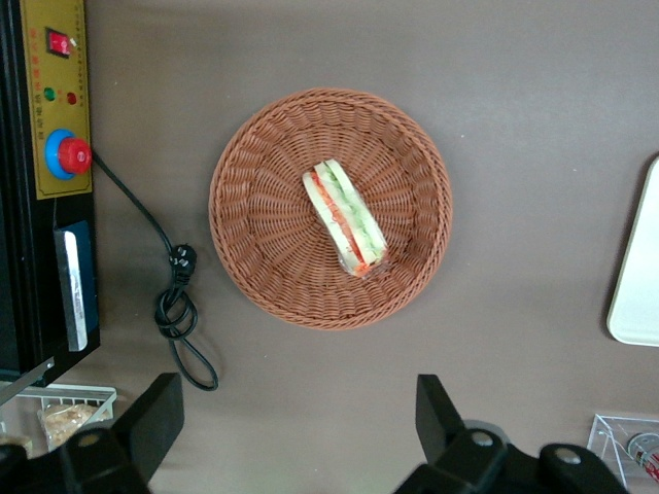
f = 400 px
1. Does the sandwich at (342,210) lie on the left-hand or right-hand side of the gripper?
right
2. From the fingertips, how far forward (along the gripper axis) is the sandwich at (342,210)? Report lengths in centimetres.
roughly 29.7 centimetres
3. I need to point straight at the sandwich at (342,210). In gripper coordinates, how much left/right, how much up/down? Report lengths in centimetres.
right: 2.5 centimetres / up: 5.1 centimetres
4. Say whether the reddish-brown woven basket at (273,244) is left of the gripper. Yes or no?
yes
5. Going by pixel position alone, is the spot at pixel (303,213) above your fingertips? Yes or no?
yes
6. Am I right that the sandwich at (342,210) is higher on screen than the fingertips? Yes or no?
yes
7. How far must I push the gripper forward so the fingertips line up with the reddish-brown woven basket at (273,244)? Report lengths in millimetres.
roughly 379 millimetres
